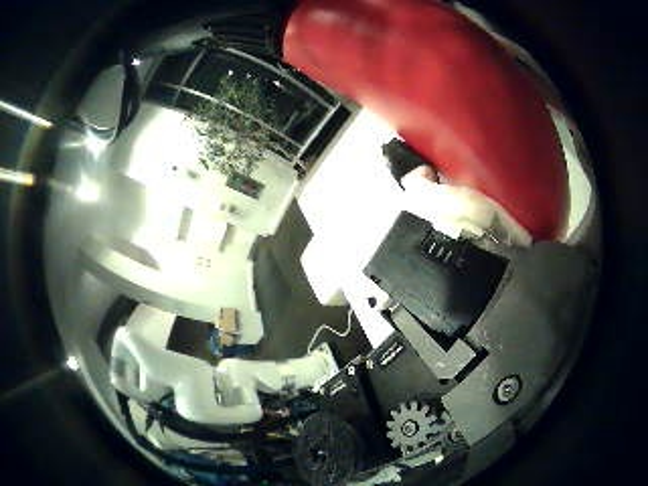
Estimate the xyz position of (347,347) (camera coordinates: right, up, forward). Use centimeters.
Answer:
(20.3, -91.6, 110.4)

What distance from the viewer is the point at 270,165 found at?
8.784 ft

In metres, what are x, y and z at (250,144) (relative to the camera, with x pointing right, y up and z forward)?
(-0.914, 1.175, 1.609)

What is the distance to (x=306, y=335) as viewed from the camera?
1542 mm

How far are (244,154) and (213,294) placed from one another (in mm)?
2564

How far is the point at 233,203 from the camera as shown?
9.216 ft

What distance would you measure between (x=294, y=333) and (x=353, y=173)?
1.882 meters

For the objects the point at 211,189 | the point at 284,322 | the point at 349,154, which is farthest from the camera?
the point at 211,189

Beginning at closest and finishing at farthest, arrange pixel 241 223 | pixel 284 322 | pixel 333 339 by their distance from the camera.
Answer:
pixel 333 339 → pixel 284 322 → pixel 241 223

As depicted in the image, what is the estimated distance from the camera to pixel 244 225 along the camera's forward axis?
3.169 m

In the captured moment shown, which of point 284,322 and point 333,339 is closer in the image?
point 333,339

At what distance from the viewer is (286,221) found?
309.5cm

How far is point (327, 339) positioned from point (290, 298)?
2.908ft

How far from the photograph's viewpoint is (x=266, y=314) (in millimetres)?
2452

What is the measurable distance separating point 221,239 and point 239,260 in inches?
32.24

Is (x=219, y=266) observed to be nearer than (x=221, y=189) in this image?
No

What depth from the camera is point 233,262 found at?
371.1 centimetres

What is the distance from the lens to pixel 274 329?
6.866 feet

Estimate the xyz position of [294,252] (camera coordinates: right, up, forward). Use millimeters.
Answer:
(-447, -216, 2374)

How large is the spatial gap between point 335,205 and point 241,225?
300.7 centimetres

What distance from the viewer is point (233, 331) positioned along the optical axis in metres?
1.966

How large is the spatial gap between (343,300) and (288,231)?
1964 mm

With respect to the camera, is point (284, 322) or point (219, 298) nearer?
point (284, 322)
